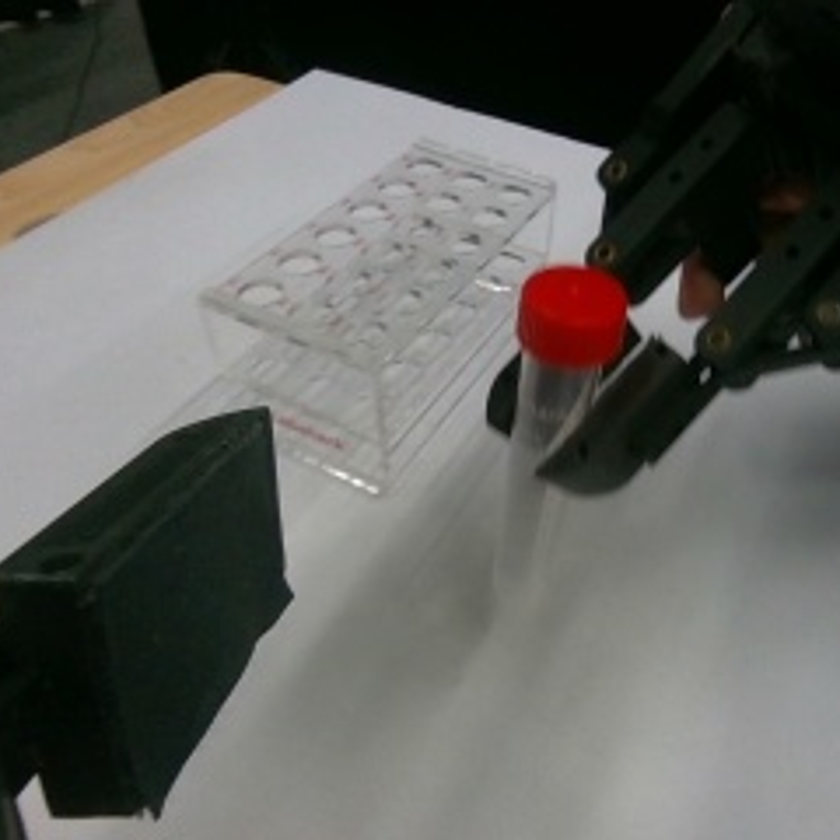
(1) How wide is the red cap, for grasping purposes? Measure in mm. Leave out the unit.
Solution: 20
